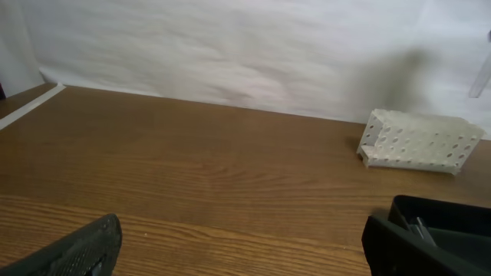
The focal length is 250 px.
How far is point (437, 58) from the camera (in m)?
0.540
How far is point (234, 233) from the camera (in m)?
0.303
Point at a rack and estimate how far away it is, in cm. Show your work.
Pixel: (418, 140)
Edges: (362, 136), (473, 148)
Size in the image = sqrt((473 - 362)**2 + (148 - 136)**2) = 112 px
Real size ~ 18.8 cm
Distance from the camera = focal length * real size / size in the image = 250 * 18.8 / 112 = 42.0 cm
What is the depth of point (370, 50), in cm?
54.6
